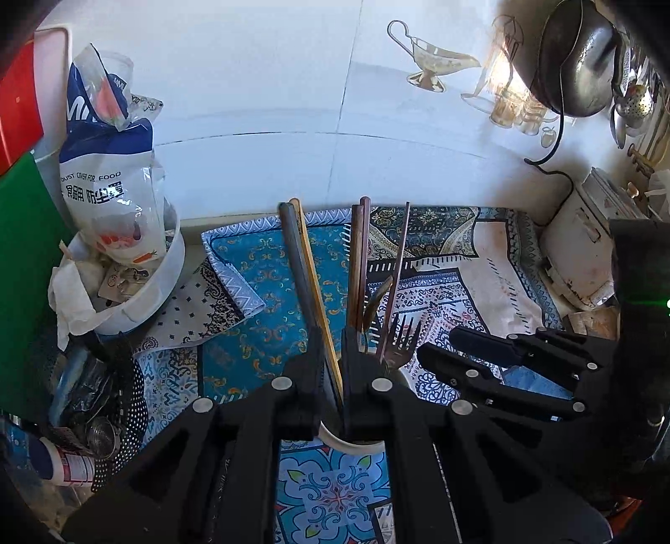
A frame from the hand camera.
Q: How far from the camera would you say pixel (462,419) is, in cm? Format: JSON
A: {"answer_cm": 5.9}
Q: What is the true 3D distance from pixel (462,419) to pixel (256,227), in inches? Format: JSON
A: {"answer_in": 13.7}
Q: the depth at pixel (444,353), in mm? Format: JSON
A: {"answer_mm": 135}
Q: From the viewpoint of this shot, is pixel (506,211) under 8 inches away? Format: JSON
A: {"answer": false}
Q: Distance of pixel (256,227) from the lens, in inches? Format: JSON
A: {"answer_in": 13.9}
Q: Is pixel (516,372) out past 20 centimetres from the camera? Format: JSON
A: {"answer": true}
